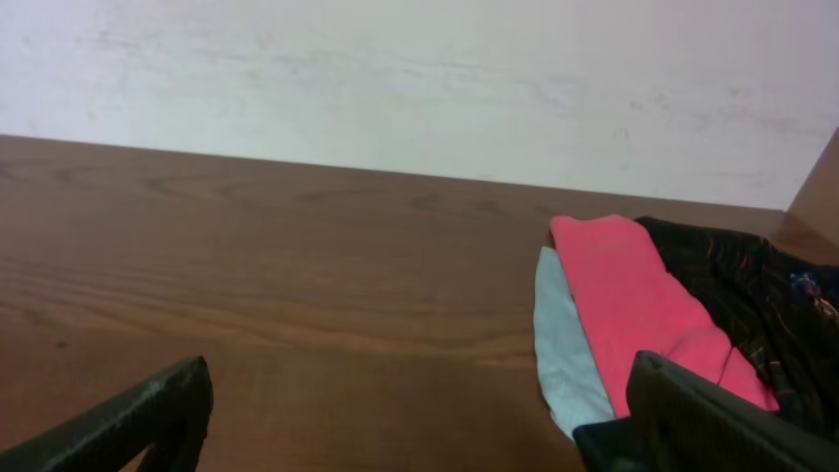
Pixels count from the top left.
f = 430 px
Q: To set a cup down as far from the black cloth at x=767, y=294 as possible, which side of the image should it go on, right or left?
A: left
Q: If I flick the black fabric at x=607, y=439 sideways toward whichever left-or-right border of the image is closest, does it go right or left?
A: right
